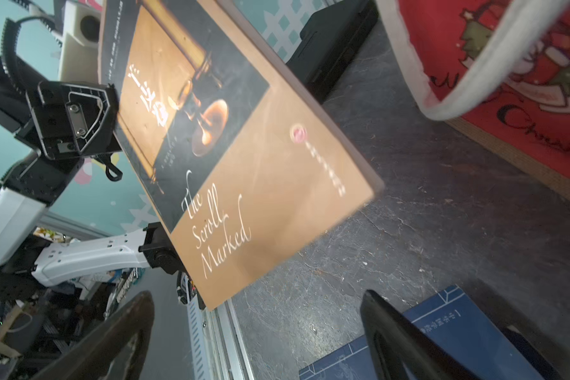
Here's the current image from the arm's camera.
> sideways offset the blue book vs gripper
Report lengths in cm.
right 16.0 cm
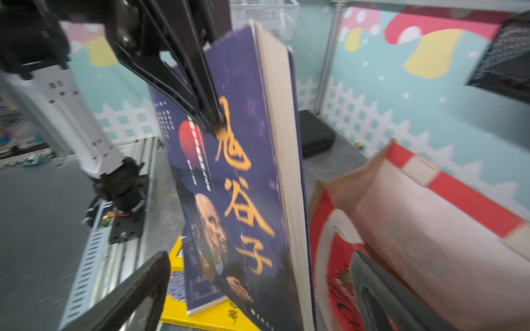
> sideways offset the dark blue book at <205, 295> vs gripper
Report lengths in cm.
left 9.6 cm
